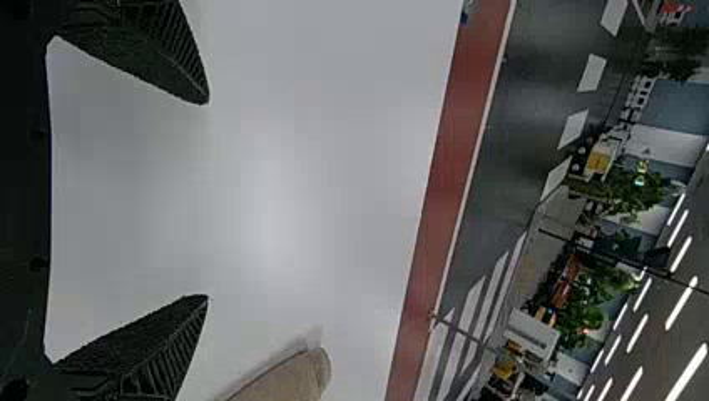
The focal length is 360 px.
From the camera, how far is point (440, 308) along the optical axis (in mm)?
3812

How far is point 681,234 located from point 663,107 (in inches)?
205.41

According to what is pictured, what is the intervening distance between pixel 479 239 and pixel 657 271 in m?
3.465

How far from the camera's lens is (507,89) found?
3.132m

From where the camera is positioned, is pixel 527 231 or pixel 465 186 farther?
pixel 527 231

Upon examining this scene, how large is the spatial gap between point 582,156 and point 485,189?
5.618 m

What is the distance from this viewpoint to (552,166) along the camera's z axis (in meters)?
6.337

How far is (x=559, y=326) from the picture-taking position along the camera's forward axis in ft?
29.934

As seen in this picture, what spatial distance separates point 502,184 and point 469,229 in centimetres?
83.0

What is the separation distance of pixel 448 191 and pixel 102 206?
9.096ft

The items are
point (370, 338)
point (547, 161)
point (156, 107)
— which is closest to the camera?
point (156, 107)

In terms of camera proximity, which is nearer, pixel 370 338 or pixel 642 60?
pixel 370 338

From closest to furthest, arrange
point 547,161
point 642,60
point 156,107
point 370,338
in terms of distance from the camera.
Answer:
point 156,107 < point 370,338 < point 547,161 < point 642,60

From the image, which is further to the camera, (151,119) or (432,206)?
(432,206)

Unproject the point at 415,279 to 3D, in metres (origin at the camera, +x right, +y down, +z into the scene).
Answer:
(0.494, 0.657, 2.943)

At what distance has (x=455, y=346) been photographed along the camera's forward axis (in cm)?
503.1

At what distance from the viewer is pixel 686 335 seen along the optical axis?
600.7 centimetres

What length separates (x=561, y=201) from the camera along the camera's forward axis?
300.96 inches

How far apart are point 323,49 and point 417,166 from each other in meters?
0.225

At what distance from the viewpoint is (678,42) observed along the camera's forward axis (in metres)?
11.059

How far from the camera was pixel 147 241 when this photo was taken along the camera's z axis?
0.249 metres

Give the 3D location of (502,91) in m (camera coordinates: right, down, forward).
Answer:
(1.247, -0.913, 3.043)

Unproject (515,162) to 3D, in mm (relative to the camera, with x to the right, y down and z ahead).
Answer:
(1878, -422, 4207)
